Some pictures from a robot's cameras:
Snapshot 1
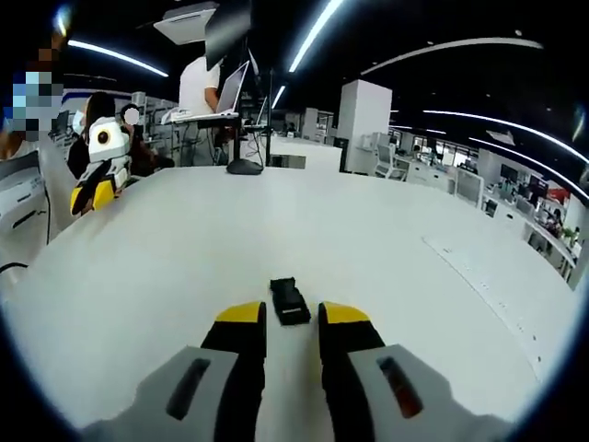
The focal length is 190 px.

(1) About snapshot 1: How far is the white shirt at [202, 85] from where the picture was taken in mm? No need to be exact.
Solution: 865 millimetres.
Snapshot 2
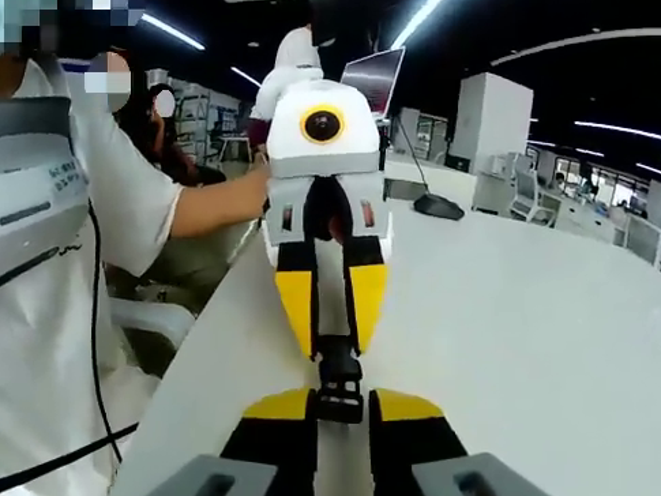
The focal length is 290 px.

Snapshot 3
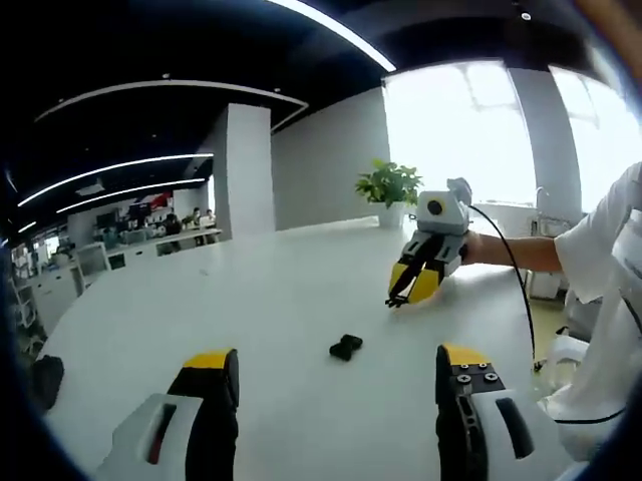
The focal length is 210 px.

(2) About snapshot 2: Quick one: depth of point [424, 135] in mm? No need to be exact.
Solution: 5307 millimetres.
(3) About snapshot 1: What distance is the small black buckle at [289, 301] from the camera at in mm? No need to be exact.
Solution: 124 millimetres.
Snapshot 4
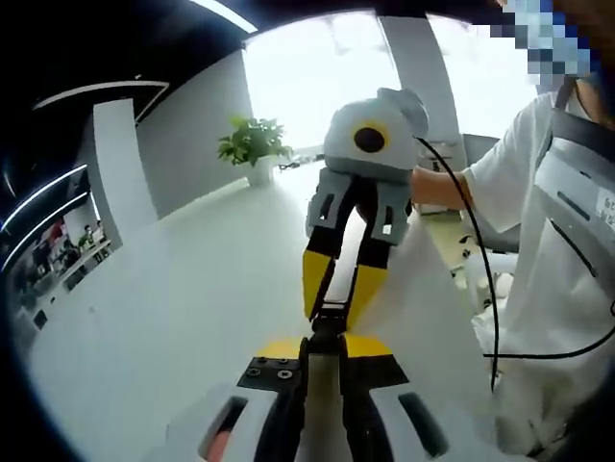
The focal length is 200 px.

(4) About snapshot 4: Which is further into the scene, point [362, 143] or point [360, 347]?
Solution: Point [362, 143].
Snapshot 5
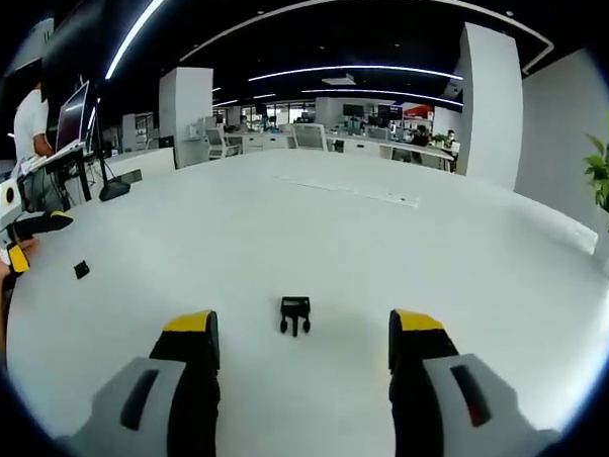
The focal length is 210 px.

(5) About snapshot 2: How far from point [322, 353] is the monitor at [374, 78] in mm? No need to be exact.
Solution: 867 millimetres.
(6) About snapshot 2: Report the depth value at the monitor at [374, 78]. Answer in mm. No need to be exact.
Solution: 771 millimetres.
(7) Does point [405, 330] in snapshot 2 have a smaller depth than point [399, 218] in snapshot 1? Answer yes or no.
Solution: Yes.
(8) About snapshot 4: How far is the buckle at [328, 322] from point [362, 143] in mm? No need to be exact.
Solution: 133 millimetres.
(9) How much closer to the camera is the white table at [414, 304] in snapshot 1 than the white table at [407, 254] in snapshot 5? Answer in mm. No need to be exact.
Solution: 78 millimetres.
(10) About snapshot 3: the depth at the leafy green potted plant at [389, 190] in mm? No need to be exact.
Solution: 1004 millimetres.
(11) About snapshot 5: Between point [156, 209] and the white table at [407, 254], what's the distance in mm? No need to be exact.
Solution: 395 millimetres.
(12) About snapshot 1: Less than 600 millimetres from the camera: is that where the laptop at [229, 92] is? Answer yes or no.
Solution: No.
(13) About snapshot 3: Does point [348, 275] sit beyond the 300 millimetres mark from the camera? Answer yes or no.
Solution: Yes.
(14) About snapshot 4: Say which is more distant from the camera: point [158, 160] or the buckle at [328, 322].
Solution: Point [158, 160].
